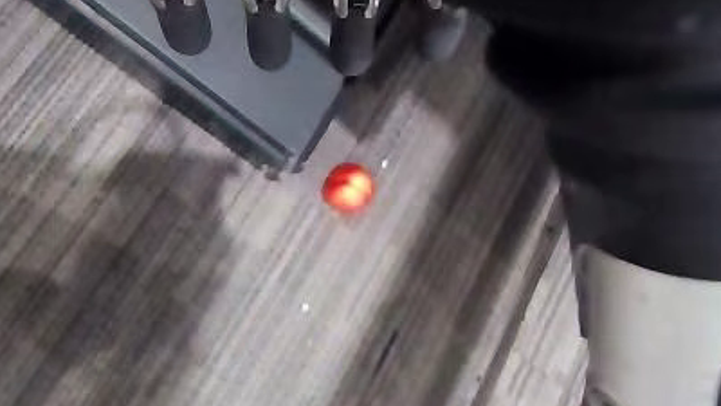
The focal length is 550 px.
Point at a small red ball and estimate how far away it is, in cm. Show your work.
Pixel: (348, 190)
Edge pixels: (321, 188), (375, 188)
Apparent size = 375 - 321 = 54 px
Physical size ≈ 6.5 cm
Depth = focal length * physical size / apparent size = 550 * 6.5 / 54 = 66.2 cm
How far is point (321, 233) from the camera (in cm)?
68.9
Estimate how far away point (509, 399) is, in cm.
81.3
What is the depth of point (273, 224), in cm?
66.3
